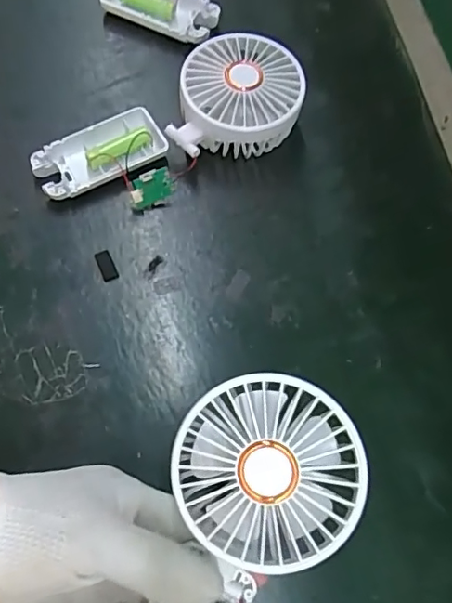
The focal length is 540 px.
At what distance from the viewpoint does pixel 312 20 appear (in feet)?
1.554

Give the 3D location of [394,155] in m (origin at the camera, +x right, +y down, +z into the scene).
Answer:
(0.128, -0.111, 0.430)

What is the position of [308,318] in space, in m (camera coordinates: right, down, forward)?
(0.055, 0.012, 0.370)

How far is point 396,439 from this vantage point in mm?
345

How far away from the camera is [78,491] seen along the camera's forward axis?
0.258 metres

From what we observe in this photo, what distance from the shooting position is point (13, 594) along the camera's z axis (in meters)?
0.231

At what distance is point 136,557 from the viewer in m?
0.235

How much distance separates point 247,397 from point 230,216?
163 millimetres

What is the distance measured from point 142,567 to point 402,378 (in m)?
0.209

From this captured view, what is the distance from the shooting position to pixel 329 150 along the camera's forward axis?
0.425 m

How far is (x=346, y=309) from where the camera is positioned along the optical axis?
37.6cm

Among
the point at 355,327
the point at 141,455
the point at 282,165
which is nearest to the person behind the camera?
the point at 141,455

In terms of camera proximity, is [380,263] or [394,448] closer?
[394,448]

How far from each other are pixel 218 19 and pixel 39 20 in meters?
0.151

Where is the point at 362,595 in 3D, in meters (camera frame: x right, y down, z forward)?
(0.076, 0.166, 0.310)

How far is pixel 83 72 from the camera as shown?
0.433 meters

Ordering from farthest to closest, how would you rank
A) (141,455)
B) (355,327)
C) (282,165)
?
(282,165), (355,327), (141,455)

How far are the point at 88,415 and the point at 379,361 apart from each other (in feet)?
0.628

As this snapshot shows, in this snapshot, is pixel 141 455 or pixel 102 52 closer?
pixel 141 455

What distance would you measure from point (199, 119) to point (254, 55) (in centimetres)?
6.5

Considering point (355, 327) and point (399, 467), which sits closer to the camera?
point (399, 467)

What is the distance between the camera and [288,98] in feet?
1.293
